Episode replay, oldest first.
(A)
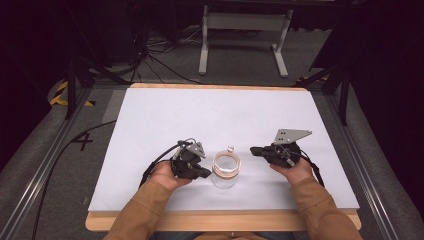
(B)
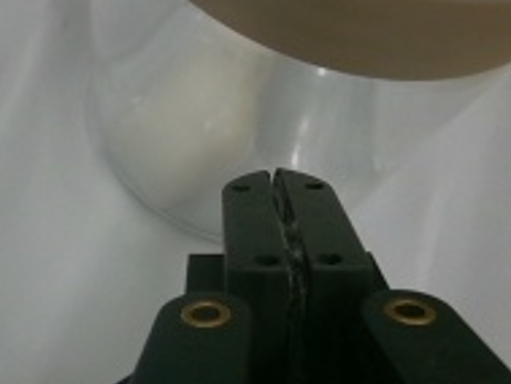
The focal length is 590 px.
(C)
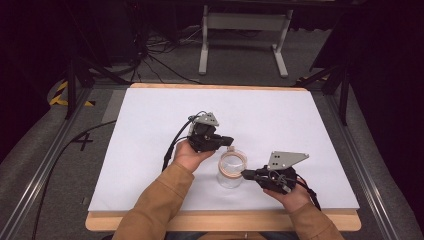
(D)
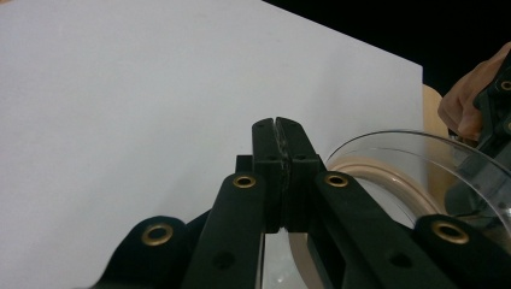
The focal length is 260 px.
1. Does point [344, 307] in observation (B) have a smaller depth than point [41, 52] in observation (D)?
yes
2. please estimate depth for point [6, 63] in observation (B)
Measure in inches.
5.9
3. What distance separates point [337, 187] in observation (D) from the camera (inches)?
2.9
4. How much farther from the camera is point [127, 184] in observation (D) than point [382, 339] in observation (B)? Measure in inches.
5.0
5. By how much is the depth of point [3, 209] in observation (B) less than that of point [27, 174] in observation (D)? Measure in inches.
1.9
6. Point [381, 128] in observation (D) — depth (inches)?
12.4
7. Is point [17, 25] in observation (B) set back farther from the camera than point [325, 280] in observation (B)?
yes
